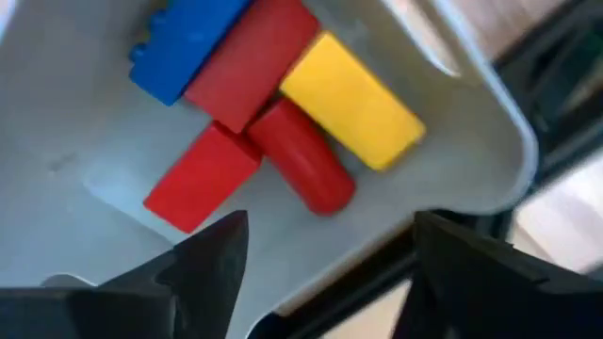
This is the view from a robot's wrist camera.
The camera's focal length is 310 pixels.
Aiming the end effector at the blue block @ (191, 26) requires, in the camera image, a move up.
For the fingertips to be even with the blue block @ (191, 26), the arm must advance 4.7 cm.
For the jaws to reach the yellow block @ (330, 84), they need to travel 0.0 cm to the left, 4.4 cm up and 4.6 cm forward.
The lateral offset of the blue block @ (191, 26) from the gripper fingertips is 6.0 cm to the left.
